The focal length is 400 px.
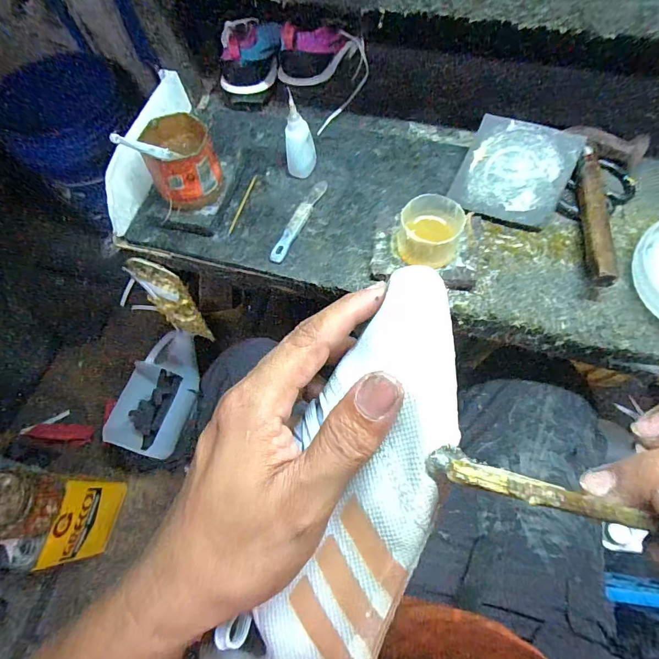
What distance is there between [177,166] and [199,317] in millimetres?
256

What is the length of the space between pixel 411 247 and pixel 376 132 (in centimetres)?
22.3

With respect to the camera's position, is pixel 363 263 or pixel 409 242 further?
pixel 363 263

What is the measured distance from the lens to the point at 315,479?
152 mm

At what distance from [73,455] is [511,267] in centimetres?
82.6

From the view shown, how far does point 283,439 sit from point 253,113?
566mm

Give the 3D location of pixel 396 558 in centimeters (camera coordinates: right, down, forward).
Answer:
(2.8, 9.7, 17.0)

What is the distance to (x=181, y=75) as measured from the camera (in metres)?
0.556

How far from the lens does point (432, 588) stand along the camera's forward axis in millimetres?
382

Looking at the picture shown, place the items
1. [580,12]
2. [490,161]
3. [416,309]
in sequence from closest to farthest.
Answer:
[416,309], [580,12], [490,161]

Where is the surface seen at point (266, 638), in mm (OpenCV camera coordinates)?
(-30, 145, 188)

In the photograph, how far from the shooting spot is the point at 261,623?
187mm

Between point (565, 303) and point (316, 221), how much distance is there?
303 mm

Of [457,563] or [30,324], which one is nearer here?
[457,563]

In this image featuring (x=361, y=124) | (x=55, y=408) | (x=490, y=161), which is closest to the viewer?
(x=490, y=161)

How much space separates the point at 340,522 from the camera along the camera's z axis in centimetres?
17.5

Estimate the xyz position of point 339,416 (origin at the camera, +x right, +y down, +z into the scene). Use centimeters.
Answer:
(0.4, 3.4, 15.7)

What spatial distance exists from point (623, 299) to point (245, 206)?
452mm

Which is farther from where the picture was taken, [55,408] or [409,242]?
[55,408]

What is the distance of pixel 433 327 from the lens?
0.588ft

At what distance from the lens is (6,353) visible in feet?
3.035

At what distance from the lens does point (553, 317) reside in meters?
0.433

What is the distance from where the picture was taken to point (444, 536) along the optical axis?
1.340 ft
